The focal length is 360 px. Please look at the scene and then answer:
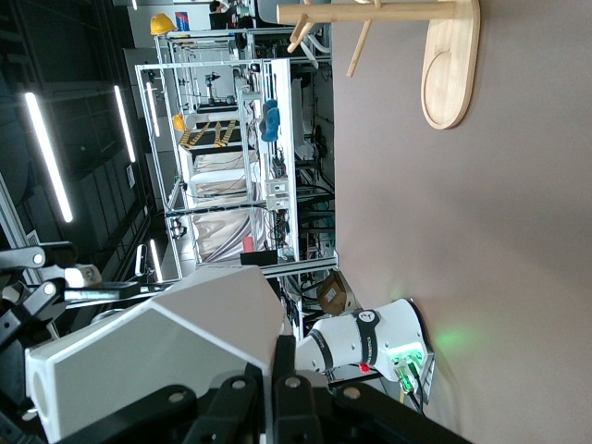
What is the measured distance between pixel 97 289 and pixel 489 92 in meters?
0.568

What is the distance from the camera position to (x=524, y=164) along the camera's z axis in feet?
1.599

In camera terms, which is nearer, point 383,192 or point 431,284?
point 431,284

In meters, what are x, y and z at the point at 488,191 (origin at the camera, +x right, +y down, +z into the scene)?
(0.302, -0.051, 0.563)

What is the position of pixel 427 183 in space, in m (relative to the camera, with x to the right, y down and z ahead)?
(0.270, -0.083, 0.747)

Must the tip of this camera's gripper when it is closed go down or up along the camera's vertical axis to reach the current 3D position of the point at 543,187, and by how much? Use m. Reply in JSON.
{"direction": "up", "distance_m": 0.107}

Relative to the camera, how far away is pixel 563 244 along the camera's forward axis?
17.40 inches

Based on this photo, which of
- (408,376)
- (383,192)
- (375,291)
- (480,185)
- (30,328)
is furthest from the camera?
(375,291)

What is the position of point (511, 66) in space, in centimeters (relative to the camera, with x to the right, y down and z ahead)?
(29.2, -21.6, 48.7)

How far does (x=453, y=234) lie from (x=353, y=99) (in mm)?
611

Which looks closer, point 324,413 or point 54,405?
point 324,413

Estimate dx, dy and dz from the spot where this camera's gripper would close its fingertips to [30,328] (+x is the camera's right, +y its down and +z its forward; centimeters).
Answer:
(-17.7, 1.4, 8.4)

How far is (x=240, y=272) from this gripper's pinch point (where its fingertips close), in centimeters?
5.2

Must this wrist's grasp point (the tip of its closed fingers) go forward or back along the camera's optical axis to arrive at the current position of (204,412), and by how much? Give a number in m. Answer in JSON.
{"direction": "back", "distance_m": 0.054}

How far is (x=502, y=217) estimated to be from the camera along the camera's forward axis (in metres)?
0.541

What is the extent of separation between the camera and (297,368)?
0.764m

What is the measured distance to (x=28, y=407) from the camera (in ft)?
0.787

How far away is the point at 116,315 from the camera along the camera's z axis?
16.7 cm

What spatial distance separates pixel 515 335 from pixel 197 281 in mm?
548

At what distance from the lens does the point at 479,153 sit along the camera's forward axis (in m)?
0.574

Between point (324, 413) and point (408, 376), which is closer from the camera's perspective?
point (324, 413)

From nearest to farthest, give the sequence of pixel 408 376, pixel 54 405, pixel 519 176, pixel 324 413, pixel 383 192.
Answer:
pixel 324 413 → pixel 54 405 → pixel 519 176 → pixel 408 376 → pixel 383 192

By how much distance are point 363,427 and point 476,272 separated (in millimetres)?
597

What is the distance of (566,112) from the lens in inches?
16.31

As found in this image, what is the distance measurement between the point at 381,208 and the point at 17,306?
88.1 cm

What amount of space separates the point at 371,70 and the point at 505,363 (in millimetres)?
748

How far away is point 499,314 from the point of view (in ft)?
1.885
